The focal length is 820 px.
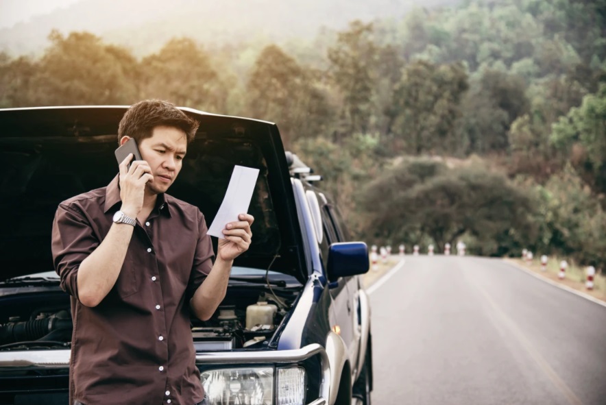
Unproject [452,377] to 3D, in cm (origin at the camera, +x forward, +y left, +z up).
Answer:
(853, -156, -183)

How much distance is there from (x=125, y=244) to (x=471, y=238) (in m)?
65.9

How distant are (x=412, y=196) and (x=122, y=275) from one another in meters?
66.4

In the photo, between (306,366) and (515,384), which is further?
(515,384)

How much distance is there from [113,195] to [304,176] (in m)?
3.28

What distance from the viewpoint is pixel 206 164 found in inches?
162

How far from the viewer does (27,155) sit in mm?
4000

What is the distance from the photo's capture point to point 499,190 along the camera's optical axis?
6762 cm

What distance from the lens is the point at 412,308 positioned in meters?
16.0

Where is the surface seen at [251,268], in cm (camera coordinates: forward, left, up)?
(450, 29, -36)

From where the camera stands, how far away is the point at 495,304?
17.1 meters

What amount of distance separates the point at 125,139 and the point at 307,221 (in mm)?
2009

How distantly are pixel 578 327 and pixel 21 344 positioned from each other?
37.8 feet

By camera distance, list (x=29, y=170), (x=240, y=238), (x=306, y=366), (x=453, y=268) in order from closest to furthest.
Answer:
(x=240, y=238)
(x=306, y=366)
(x=29, y=170)
(x=453, y=268)

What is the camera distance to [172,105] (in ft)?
8.35

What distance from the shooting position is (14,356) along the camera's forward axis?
2896mm

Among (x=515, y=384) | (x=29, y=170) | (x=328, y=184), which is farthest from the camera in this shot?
(x=328, y=184)

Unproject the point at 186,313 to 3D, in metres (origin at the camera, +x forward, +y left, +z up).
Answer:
(2.60, 0.37, -0.35)

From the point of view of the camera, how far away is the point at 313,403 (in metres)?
3.04

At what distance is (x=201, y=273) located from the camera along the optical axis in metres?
2.60

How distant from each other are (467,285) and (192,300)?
20.5 m

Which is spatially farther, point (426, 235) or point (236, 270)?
point (426, 235)

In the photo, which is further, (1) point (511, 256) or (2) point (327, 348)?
(1) point (511, 256)
